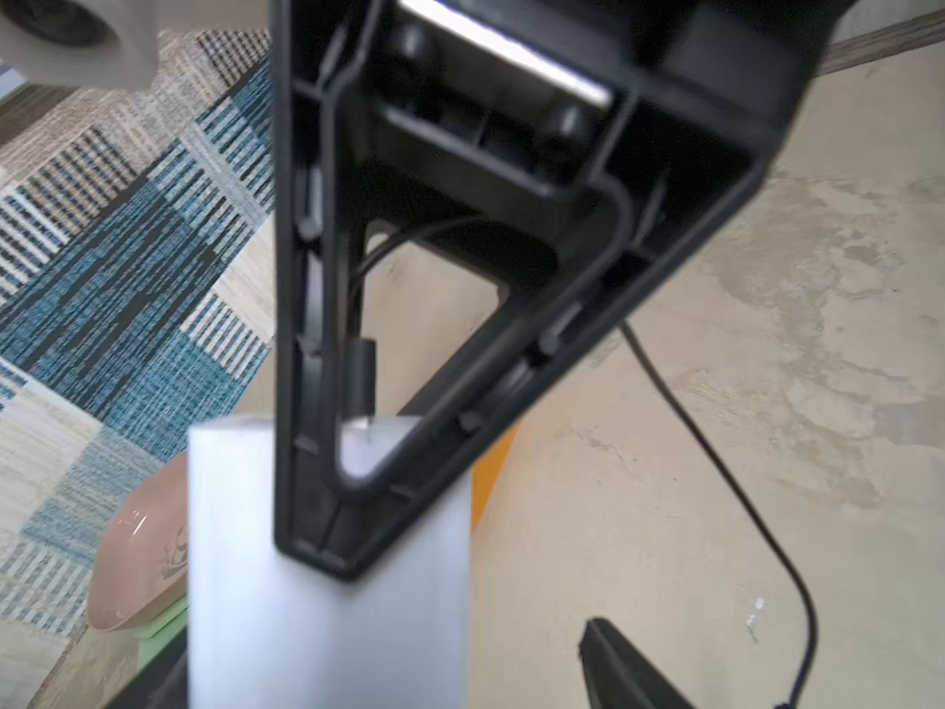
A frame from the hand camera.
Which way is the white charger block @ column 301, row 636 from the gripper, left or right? Left.
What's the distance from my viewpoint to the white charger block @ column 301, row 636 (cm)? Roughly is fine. Approx. 7 cm.
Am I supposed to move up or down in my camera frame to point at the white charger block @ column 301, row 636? Up.
